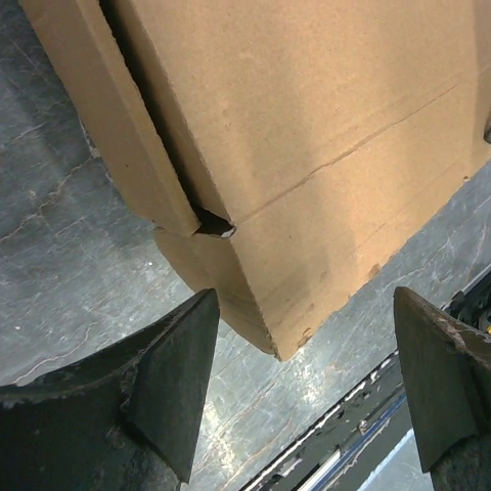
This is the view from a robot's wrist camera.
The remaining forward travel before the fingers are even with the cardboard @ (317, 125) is 4.0 centimeters.
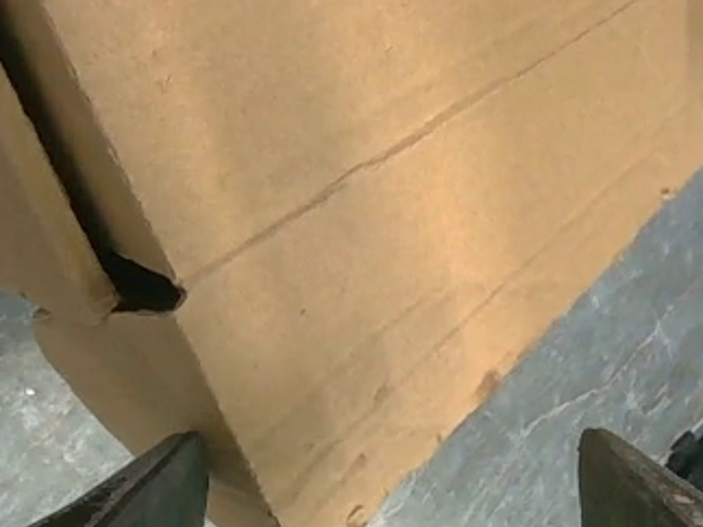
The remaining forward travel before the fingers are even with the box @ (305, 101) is 4.0 centimeters.
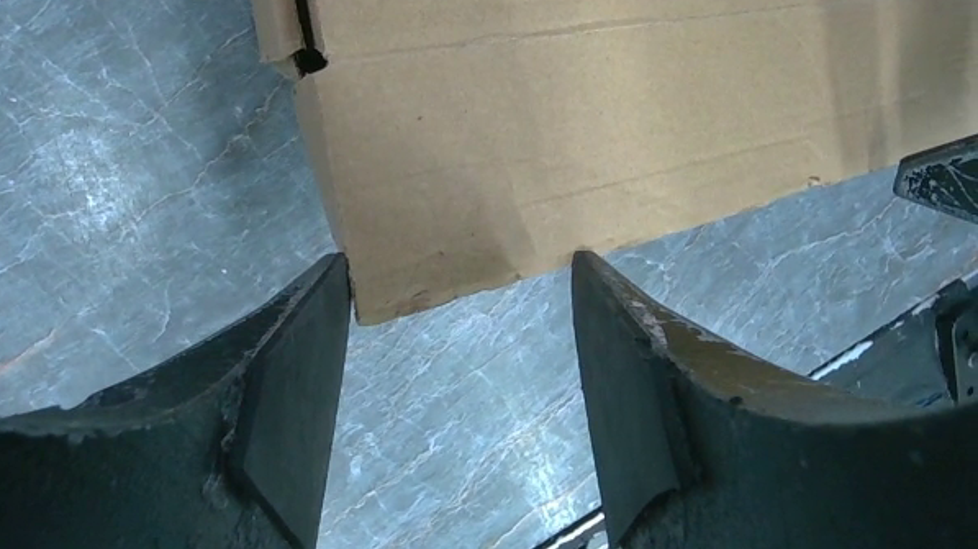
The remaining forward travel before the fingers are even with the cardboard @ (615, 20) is 6.4 centimeters.
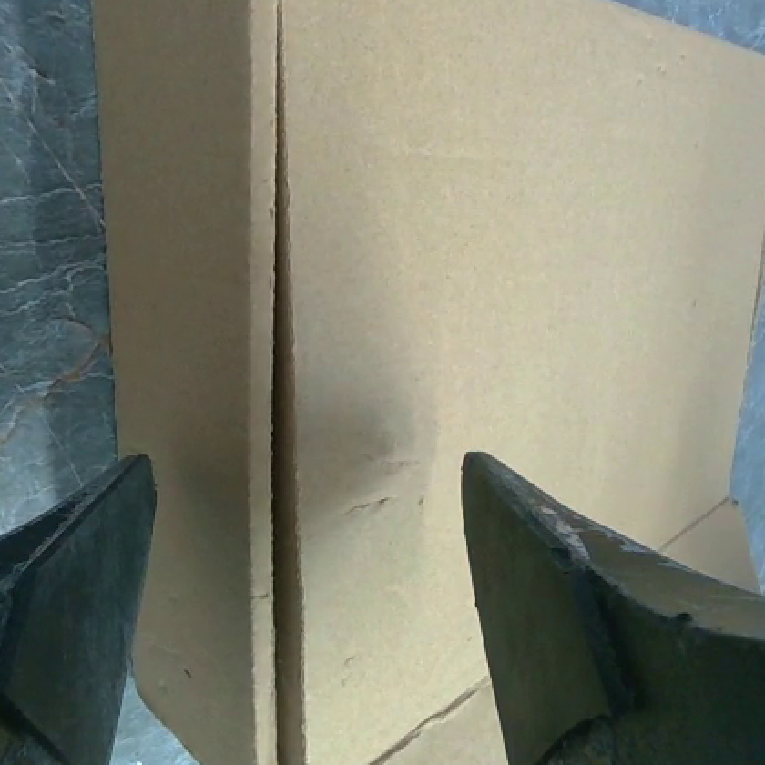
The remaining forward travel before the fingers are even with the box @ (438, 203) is 3.7 centimeters.
